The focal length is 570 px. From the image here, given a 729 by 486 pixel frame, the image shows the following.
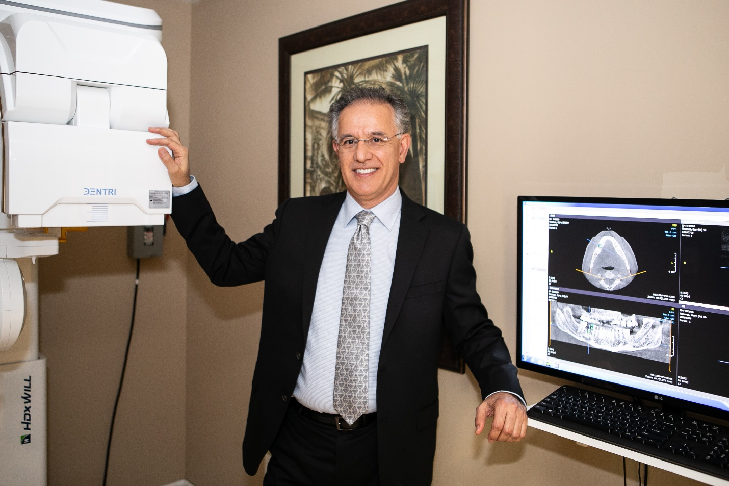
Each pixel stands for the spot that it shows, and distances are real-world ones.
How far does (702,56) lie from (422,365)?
1.07 meters

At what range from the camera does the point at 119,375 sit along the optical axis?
302 centimetres

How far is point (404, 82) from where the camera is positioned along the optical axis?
6.58 feet

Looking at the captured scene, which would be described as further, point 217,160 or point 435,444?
point 217,160

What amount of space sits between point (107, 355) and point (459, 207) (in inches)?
83.6

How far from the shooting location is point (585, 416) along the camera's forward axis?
1318 mm

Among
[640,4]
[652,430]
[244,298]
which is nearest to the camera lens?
[652,430]

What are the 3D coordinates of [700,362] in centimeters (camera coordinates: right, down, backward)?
(73, 26, -124)

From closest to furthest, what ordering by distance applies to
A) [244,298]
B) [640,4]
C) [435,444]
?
[640,4] < [435,444] < [244,298]

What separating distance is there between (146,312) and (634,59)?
8.62 ft

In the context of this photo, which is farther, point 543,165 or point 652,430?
point 543,165

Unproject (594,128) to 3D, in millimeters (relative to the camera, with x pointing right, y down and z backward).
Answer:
(629, -313, -1555)

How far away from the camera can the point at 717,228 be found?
1193mm

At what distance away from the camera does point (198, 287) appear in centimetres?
315

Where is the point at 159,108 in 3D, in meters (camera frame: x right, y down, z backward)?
(-0.56, -0.37, -1.55)

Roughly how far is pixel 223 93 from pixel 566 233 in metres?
2.11

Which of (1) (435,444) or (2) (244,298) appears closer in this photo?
(1) (435,444)

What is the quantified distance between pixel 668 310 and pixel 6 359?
198cm

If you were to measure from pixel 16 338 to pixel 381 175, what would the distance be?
1.18 metres

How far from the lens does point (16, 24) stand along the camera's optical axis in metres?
1.34

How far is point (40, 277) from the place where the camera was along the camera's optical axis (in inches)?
108

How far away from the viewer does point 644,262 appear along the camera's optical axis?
131cm

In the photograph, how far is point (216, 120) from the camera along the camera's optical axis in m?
3.01
